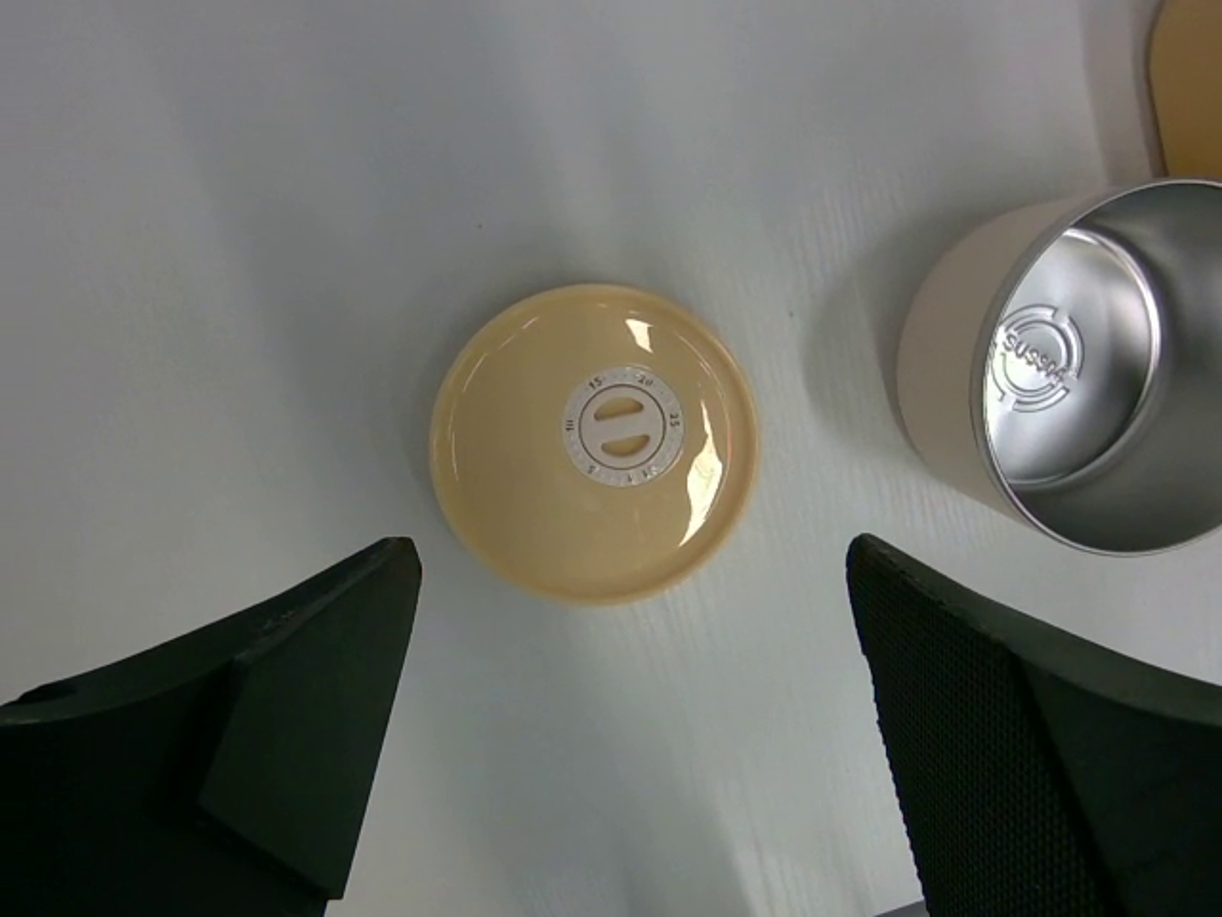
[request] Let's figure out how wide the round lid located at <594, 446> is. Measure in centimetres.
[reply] 11 cm
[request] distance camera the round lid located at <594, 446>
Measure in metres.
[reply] 0.26 m
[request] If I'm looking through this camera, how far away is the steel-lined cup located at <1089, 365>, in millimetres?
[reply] 283 mm
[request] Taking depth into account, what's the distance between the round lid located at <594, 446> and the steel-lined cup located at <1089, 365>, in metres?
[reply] 0.19 m
